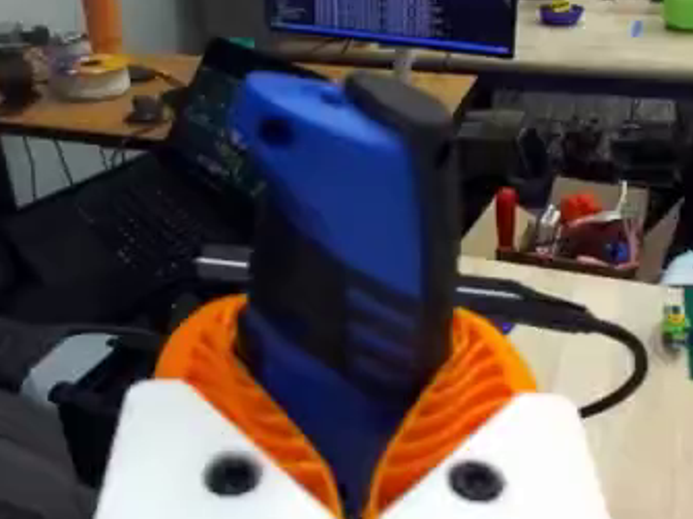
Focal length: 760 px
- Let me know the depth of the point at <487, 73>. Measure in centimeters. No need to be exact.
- Roughly 212 centimeters from the viewpoint.
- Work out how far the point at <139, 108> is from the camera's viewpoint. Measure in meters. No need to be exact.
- Somewhere near 1.70 meters.
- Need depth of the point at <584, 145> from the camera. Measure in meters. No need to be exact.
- It's roughly 2.86 meters from the lens.
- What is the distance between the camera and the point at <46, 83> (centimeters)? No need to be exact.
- Estimated at 198 centimeters.
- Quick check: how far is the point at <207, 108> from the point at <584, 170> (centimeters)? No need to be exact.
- Roughly 205 centimeters.
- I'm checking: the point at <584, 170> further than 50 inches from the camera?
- yes
